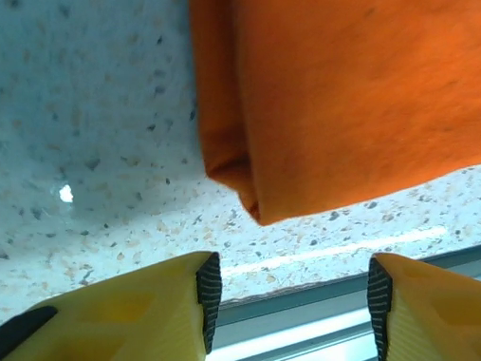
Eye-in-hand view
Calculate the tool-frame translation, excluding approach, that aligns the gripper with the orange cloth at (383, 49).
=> 0.025 metres right, 0.047 metres up.
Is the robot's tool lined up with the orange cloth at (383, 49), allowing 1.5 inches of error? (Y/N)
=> N.
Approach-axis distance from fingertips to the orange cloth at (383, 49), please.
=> Roughly 0.036 metres.
